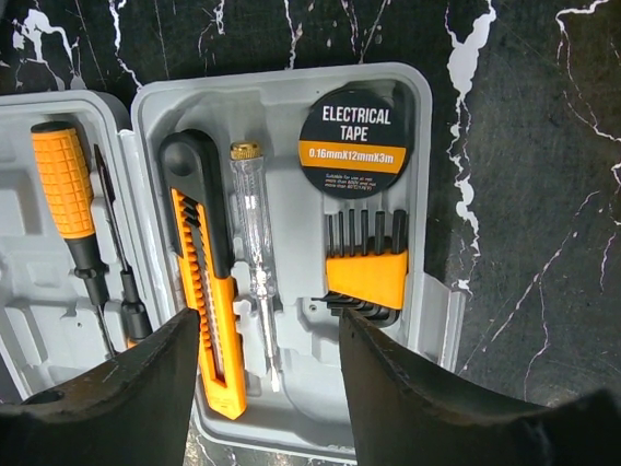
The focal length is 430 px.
Which of the utility knife seen at (202, 296) or the orange-handled screwdriver seen at (65, 186) does not have the other one to its left, from the camera's view?
The orange-handled screwdriver
To crop this photo so the orange-handled screwdriver seen at (65, 186) stays in but the utility knife seen at (202, 296) is cut off, which side should I trim from, right or left?
Right
